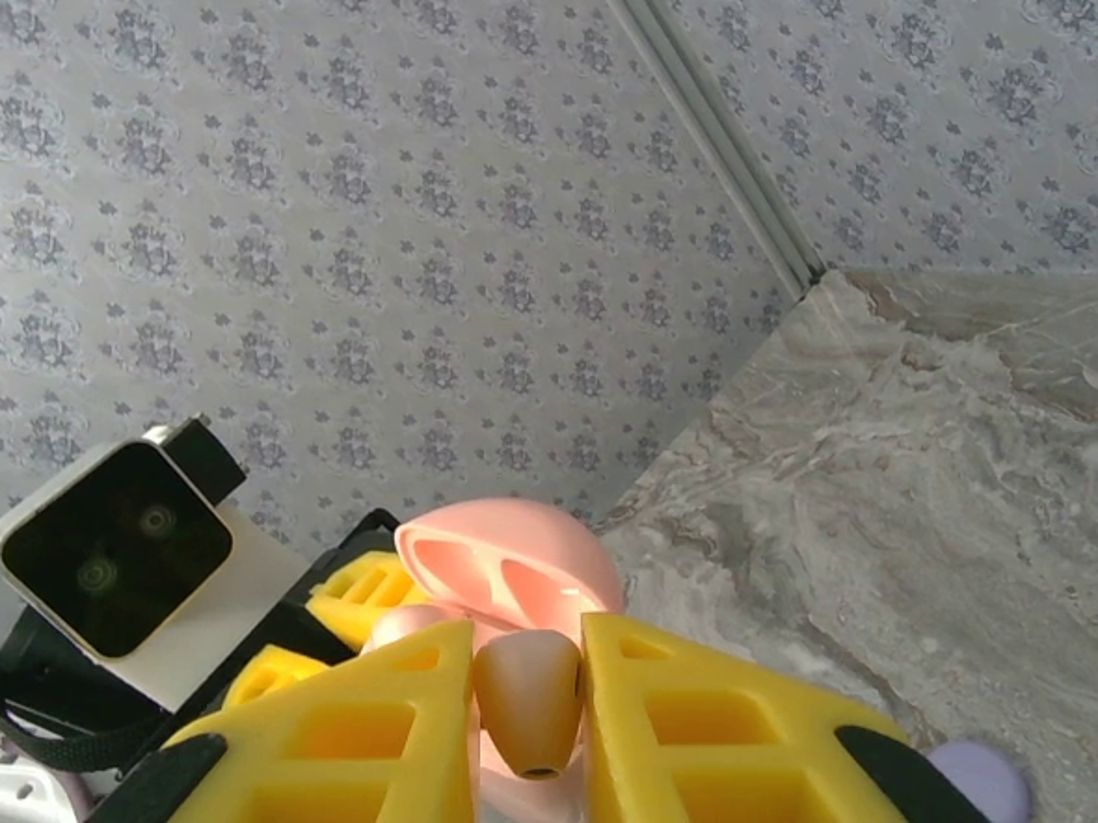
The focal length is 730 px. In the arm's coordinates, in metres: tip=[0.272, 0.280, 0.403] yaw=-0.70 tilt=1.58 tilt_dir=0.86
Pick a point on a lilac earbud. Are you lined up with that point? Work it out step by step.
Lilac earbud: pixel (976, 768)
Going straight down, the gripper lands: below the image
Gap right in the image ≈ 0.031 m
Gap up in the image ≈ 0.184 m
Image right, in the arm's axes = (cos(yaw), sin(yaw)) = (cos(-0.70), sin(-0.70)) = (0.765, -0.644)
Image up, in the arm's axes = (-sin(yaw), cos(yaw)) = (0.644, 0.765)
Move = gap right × image right + gap up × image up = 0.031 × (0.765, -0.644) + 0.184 × (0.644, 0.765) = (0.142, 0.121) m
New position = tip + move = (0.272, 0.280) + (0.142, 0.121) = (0.414, 0.401) m
Distance to move = √(0.142² + 0.121²) = 0.187 m
Lined up (within 0.02 m)? 0.187 ≥ 0.02, so no
